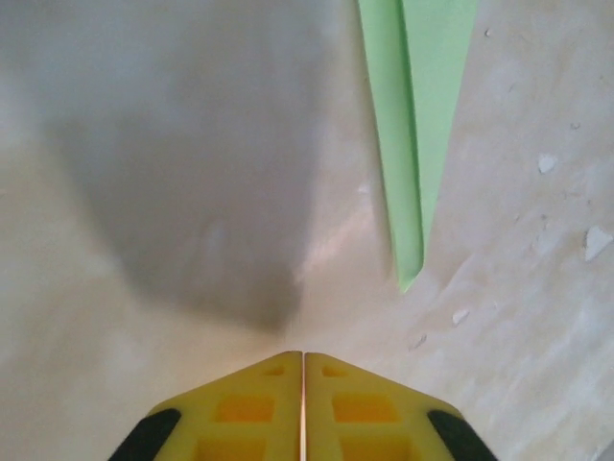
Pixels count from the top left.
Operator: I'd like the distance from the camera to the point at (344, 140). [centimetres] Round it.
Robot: 9
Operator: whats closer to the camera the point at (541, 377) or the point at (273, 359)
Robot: point at (273, 359)
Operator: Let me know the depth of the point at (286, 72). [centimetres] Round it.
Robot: 8
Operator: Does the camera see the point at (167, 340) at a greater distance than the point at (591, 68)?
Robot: no
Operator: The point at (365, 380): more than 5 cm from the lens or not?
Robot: yes
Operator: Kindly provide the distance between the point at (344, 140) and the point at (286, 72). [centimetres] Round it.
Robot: 2
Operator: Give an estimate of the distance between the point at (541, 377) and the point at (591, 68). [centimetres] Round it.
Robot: 11
